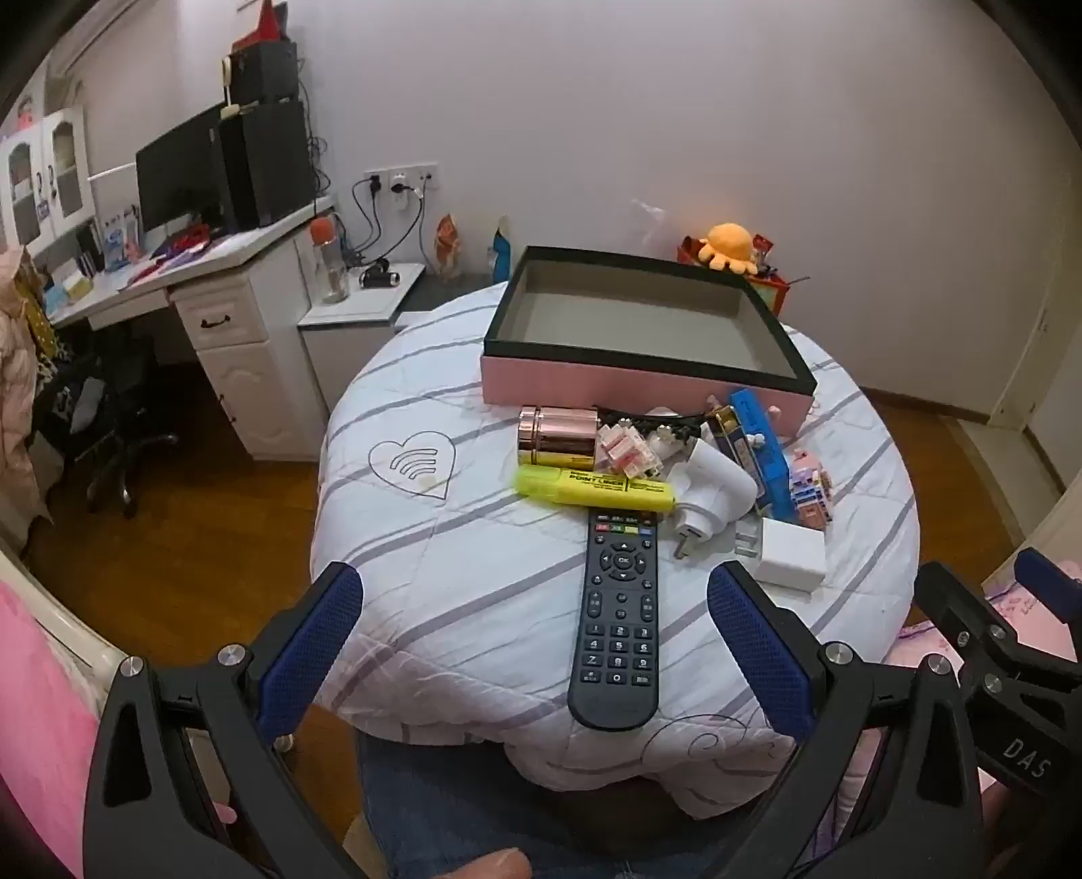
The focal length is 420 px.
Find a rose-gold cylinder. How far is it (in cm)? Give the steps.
Position in the image: (554, 437)
Edge pixels: (518, 433), (596, 440)
Apparent span = √((596 - 518)² + (440 - 433)²) = 78 px
Actual span ≈ 5.1 cm
Distance = focal length · actual span / apparent span = 420 · 5.1 / 78 = 27.5 cm
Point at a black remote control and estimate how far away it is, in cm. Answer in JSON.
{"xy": [614, 675], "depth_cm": 18.0}
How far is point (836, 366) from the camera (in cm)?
41.7
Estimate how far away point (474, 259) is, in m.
1.280
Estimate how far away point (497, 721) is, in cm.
18.8
